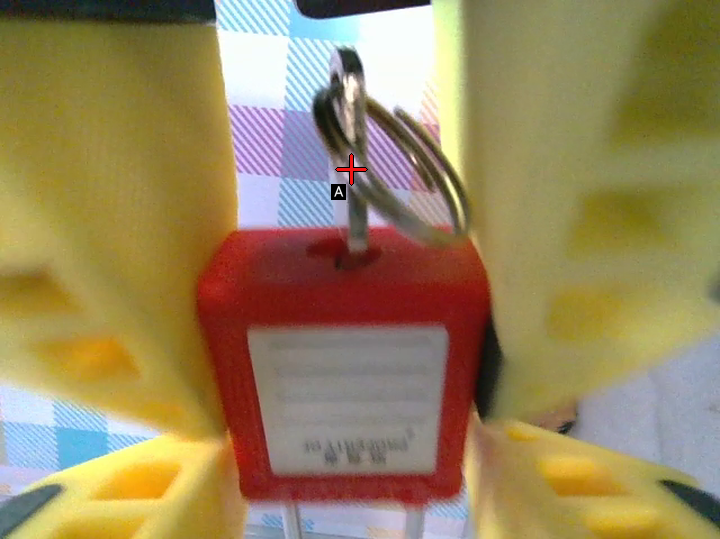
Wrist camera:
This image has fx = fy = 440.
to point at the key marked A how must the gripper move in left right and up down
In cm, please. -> left 0 centimetres; up 6 centimetres
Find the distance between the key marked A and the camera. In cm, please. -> 6 centimetres
